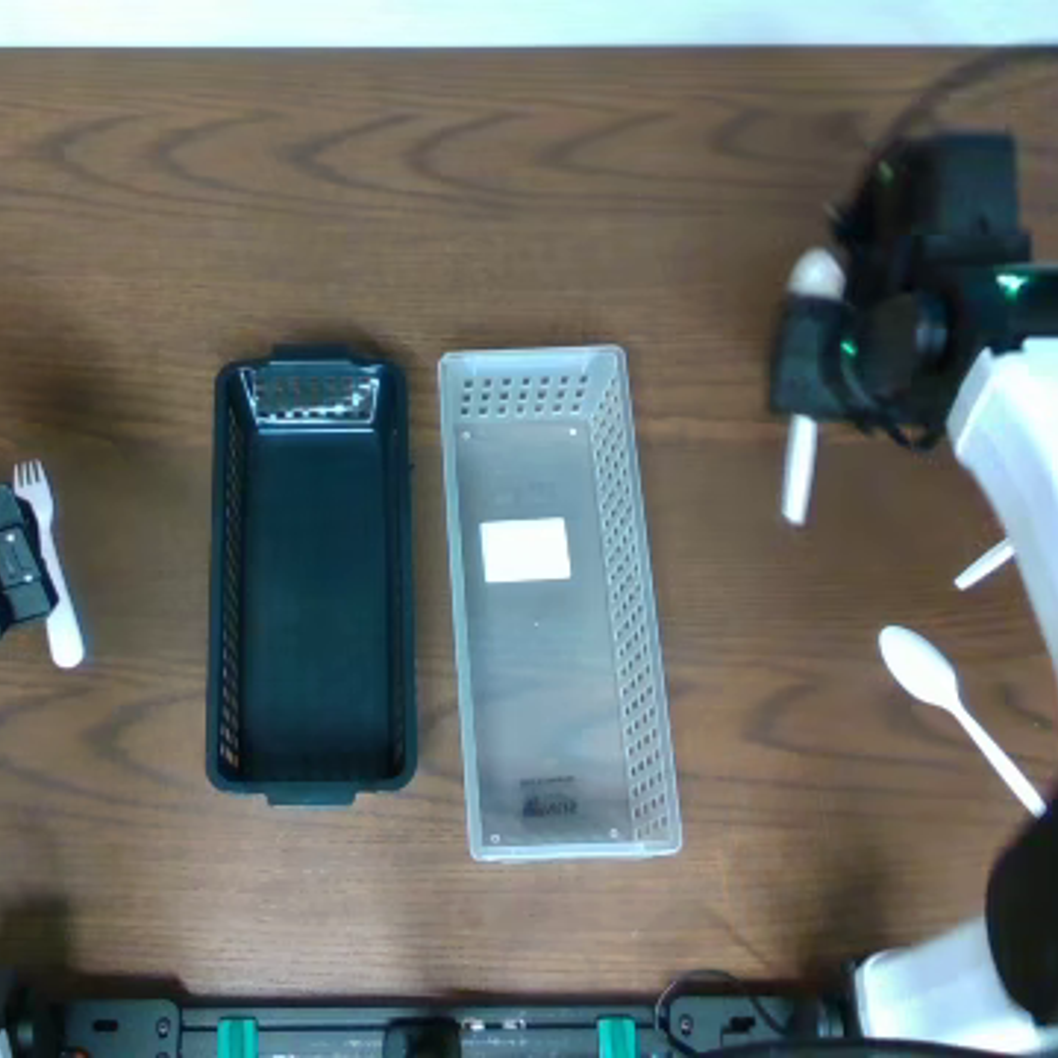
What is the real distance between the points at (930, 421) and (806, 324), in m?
0.166
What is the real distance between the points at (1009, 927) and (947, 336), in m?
0.237
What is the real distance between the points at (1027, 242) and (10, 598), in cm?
49.4
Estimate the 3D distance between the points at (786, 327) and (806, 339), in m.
0.013
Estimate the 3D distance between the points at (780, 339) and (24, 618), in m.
0.427
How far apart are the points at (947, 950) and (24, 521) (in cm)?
45.8
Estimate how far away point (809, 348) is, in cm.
73.3
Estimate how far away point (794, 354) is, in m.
0.734
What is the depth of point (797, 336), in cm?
73.3
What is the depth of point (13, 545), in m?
0.621
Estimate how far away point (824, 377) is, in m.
0.729
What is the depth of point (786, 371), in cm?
73.4
